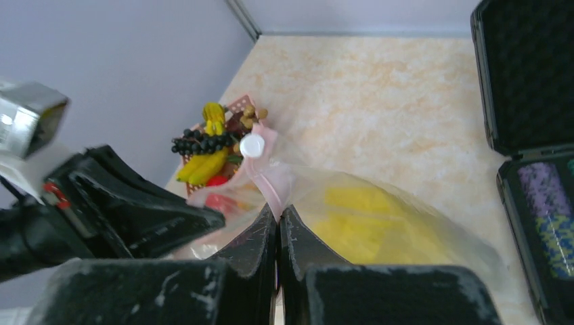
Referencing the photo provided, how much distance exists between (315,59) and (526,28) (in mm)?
445

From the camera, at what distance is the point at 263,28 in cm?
88.8

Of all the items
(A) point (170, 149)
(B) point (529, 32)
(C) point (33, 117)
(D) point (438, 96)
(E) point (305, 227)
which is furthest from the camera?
(A) point (170, 149)

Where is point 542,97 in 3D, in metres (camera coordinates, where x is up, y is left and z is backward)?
(0.089, -0.339, -0.384)

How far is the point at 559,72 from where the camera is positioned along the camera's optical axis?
0.372m

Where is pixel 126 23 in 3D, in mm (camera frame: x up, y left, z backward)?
(320, 364, -657)

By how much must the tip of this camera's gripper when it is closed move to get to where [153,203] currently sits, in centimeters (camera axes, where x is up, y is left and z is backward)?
(-1.1, 10.5, -8.9)

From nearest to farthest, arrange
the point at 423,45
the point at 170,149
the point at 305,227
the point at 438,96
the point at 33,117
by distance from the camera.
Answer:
the point at 305,227
the point at 33,117
the point at 438,96
the point at 423,45
the point at 170,149

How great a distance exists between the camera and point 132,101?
0.713 meters

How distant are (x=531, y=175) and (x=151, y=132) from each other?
787 mm

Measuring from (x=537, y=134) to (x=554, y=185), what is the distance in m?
0.080

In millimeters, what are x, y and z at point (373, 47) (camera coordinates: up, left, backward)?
(270, -198, -669)

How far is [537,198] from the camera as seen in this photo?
1.164 ft

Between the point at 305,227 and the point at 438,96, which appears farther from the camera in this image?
the point at 438,96

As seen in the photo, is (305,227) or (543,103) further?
(543,103)

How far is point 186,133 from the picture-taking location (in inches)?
25.57

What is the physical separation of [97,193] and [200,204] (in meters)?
0.081

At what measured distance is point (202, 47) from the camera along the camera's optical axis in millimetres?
819

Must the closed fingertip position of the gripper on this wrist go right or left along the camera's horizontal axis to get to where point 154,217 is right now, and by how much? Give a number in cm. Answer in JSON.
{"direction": "left", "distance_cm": 10.6}

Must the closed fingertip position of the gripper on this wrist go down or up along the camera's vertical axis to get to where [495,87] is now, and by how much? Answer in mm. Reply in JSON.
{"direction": "up", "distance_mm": 124}

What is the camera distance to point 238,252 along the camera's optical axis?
0.269 ft

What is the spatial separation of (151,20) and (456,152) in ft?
2.368

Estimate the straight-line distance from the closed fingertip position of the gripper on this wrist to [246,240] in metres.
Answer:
0.057

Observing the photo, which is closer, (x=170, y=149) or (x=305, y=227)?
(x=305, y=227)

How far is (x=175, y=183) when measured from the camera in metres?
0.767

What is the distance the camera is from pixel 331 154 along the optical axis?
59.2 centimetres

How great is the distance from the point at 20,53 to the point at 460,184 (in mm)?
809
